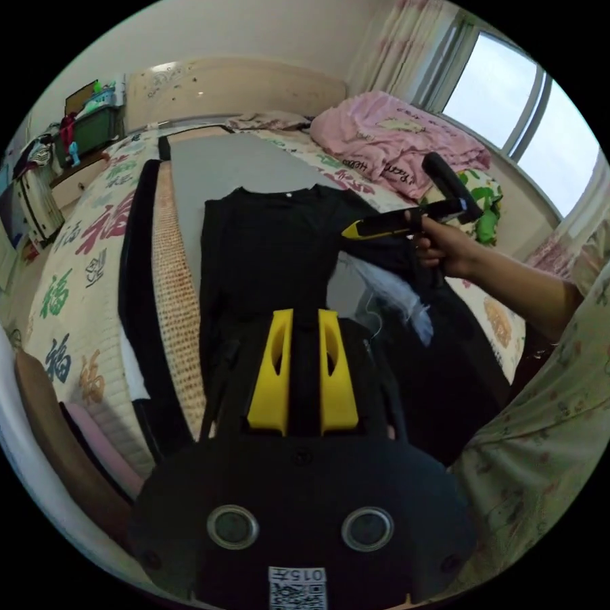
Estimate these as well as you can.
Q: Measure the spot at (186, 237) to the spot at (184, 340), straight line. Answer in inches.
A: I'd say 8.8 in.
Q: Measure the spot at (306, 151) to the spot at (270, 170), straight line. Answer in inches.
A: I'd say 17.8 in.
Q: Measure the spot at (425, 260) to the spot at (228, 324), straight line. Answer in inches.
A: I'd say 11.9 in.
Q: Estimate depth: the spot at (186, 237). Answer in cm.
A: Estimated at 33.3 cm.
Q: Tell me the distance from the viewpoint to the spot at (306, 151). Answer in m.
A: Somewhere near 0.846 m.
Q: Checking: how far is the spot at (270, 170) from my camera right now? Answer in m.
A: I'd estimate 0.587 m.
